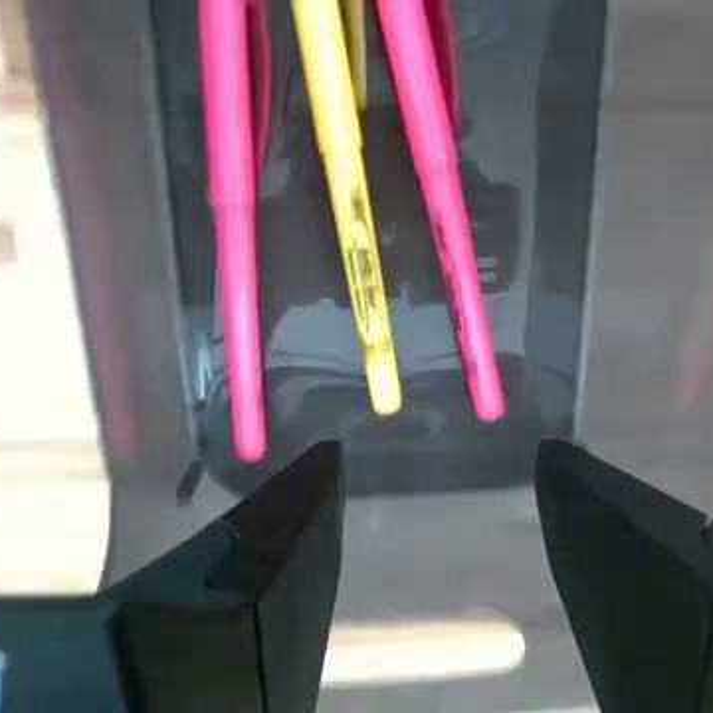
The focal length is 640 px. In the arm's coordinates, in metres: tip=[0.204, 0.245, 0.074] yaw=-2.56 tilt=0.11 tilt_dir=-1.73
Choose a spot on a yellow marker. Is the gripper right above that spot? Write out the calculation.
Yellow marker: at (345, 141)
Spot straight below the gripper: (399, 347)
Offset right in the image ≈ -0.016 m
Offset up in the image ≈ 0.058 m
Image right, in the arm's axes = (cos(yaw), sin(yaw)) = (cos(-2.56), sin(-2.56)) = (-0.836, -0.549)
Image up, in the arm's axes = (-sin(yaw), cos(yaw)) = (0.549, -0.836)
Move = offset right × image right + offset up × image up = -0.016 × (-0.836, -0.549) + 0.058 × (0.549, -0.836) = (0.045, -0.040) m
Target = tip + move = (0.204, 0.245) + (0.045, -0.040) = (0.249, 0.205) m
Length of the move = √(0.045² + (-0.040)²) = 0.060 m
Lined up (within 0.02 m)? 0.060 ≥ 0.02, so no
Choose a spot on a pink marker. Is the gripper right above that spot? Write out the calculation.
Pink marker: at (424, 90)
Spot straight below the gripper: (399, 347)
Offset right in the image ≈ 0.003 m
Offset up in the image ≈ 0.071 m
Image right, in the arm's axes = (cos(yaw), sin(yaw)) = (cos(-2.56), sin(-2.56)) = (-0.836, -0.549)
Image up, in the arm's axes = (-sin(yaw), cos(yaw)) = (0.549, -0.836)
Move = offset right × image right + offset up × image up = 0.003 × (-0.836, -0.549) + 0.071 × (0.549, -0.836) = (0.036, -0.061) m
Target = tip + move = (0.204, 0.245) + (0.036, -0.061) = (0.240, 0.184) m
Length of the move = √(0.036² + (-0.061)²) = 0.071 m
Lined up (within 0.02 m)? 0.071 ≥ 0.02, so no
